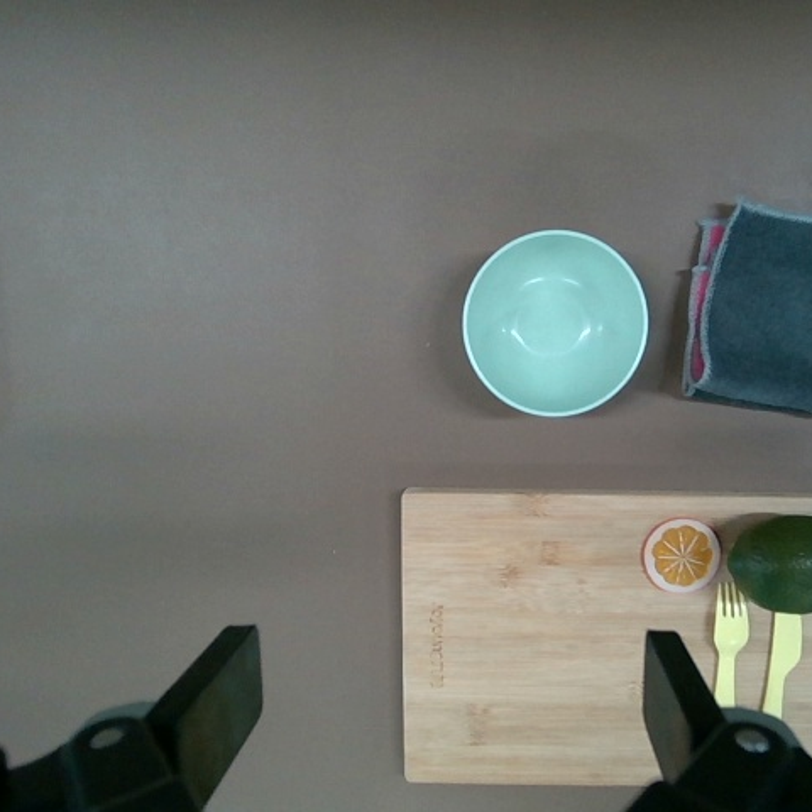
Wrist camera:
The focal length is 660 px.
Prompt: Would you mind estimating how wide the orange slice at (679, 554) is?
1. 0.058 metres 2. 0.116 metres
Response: 1

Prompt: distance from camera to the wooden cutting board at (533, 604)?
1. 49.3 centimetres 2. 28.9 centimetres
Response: 1

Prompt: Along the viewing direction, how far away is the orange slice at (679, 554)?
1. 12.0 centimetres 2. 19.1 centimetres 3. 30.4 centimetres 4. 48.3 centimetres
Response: 4

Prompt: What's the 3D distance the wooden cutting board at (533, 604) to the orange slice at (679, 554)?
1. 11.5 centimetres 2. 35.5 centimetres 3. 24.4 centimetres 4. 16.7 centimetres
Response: 1

